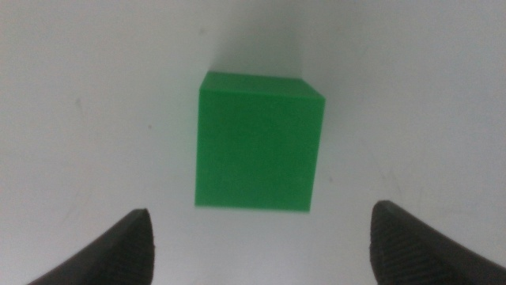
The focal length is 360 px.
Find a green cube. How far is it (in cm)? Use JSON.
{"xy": [261, 111], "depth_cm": 13.8}
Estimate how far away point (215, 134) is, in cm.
13.8
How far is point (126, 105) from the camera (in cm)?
18.2
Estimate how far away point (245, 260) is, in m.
0.21
